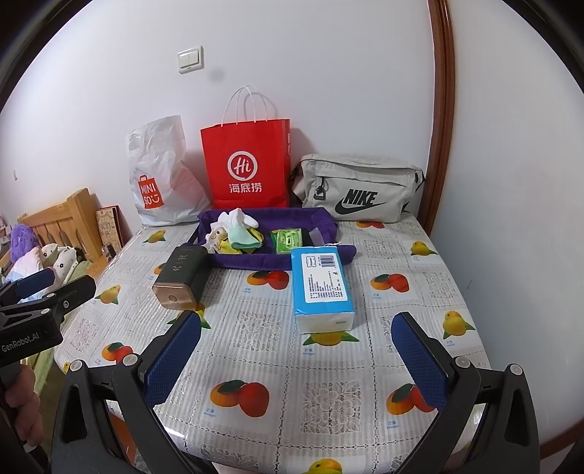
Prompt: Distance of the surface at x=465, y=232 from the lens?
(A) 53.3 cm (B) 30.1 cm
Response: (A) 53.3 cm

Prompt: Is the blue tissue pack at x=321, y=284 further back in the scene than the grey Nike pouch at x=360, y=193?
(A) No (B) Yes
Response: (A) No

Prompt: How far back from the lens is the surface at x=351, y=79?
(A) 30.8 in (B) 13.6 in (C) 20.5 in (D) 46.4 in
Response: (C) 20.5 in

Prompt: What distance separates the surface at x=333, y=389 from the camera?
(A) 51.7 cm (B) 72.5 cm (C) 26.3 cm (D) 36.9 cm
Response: (C) 26.3 cm

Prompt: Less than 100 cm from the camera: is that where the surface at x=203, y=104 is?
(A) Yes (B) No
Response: (A) Yes

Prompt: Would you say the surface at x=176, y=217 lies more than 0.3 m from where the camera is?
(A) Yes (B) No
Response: (A) Yes

